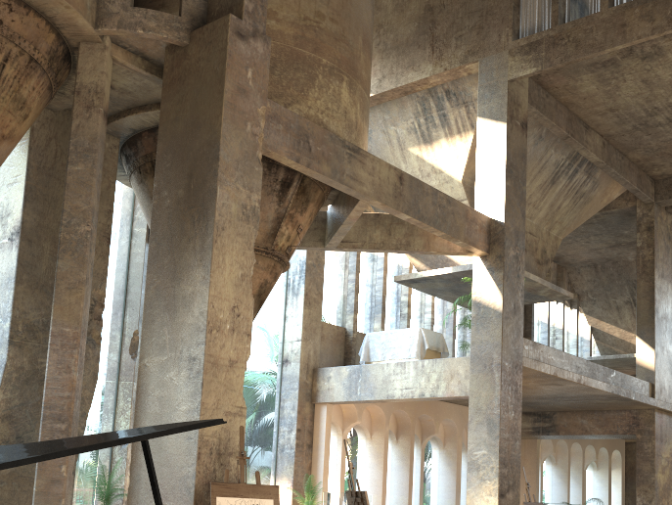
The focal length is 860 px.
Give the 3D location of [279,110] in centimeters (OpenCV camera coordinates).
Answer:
(-72, -178, 1127)

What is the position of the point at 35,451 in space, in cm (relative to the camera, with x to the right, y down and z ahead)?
(-64, 42, 179)

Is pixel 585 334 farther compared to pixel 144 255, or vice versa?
pixel 585 334

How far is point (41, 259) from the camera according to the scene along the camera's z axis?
37.0ft

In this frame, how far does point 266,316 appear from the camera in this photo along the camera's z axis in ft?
209

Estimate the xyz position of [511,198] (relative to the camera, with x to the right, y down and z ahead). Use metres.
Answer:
(3.02, -0.91, 15.08)

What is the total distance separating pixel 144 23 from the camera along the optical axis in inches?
386

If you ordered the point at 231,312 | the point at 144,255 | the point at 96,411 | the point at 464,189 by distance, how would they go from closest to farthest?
the point at 231,312 → the point at 144,255 → the point at 464,189 → the point at 96,411

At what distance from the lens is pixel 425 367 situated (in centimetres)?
1559

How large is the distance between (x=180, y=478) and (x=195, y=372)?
3.50 ft

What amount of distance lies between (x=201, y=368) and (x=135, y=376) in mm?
6315

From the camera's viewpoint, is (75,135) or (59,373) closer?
(59,373)

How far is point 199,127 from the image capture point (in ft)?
31.1

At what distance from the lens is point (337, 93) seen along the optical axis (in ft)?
40.6

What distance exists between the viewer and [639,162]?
20104 millimetres

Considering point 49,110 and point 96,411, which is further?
point 96,411

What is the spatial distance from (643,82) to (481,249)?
486 centimetres

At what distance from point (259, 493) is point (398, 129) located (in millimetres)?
11085

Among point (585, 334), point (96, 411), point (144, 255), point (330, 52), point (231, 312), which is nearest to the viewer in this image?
point (231, 312)

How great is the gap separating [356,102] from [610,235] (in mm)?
12918

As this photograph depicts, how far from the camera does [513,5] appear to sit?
15.9 m

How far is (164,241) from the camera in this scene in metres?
9.42

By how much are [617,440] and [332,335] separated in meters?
14.0
